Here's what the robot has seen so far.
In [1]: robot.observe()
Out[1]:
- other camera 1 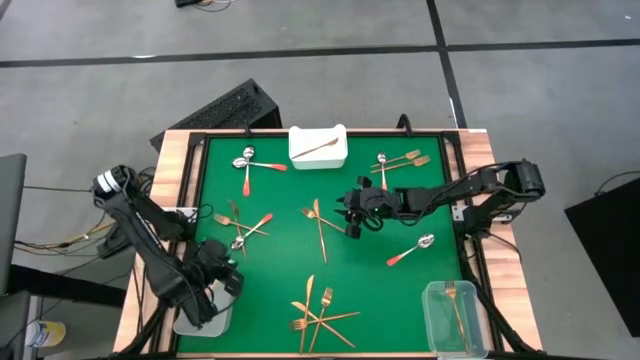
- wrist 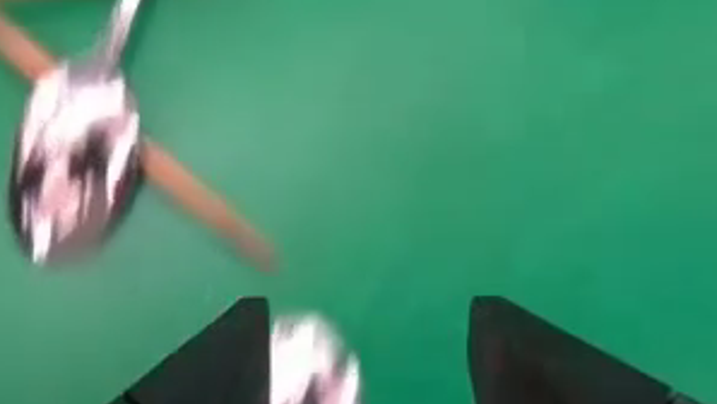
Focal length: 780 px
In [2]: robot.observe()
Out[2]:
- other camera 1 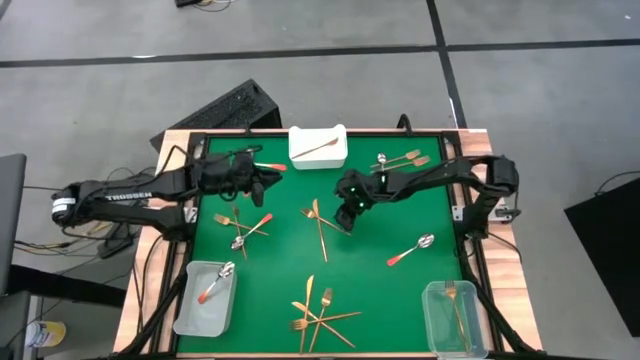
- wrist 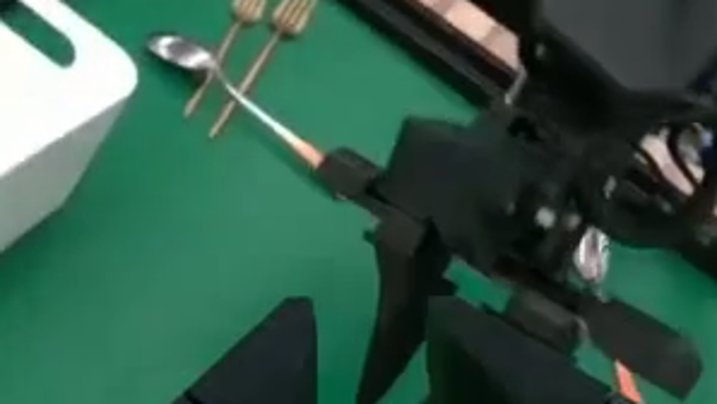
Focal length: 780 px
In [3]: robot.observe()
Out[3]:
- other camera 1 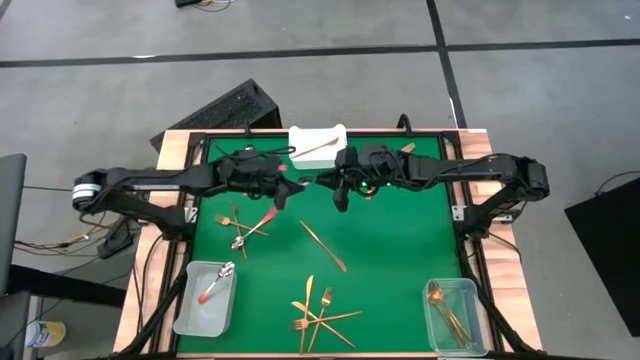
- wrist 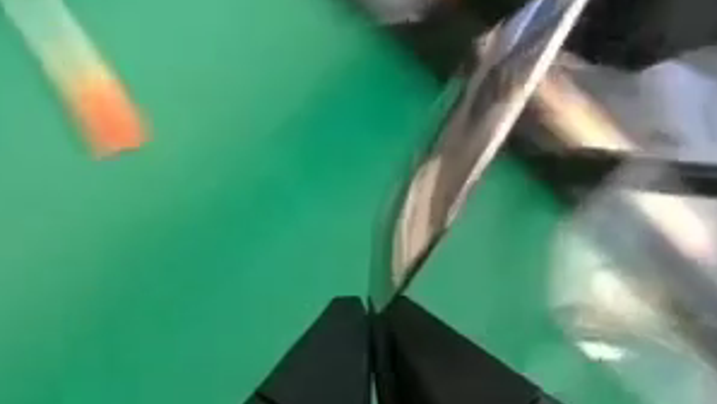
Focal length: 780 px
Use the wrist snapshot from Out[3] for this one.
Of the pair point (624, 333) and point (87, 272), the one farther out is point (624, 333).
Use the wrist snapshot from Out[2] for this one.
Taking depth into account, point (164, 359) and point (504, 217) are 17 cm apart.
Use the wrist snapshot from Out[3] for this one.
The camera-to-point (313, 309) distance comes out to 41 cm.
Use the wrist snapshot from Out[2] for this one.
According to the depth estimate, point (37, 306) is 34 cm from the camera.
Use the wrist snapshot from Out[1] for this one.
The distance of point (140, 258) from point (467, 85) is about 12 cm.
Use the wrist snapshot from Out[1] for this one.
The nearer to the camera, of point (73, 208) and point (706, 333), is point (73, 208).
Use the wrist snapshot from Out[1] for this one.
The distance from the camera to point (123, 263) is 22 cm.
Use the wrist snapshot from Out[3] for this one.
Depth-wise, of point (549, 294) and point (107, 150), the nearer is point (107, 150).
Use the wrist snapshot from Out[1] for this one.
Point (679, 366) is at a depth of 25 cm.
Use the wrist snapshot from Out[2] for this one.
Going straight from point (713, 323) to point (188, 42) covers 45 cm.
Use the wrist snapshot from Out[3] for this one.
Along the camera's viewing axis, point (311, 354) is 9 cm out.
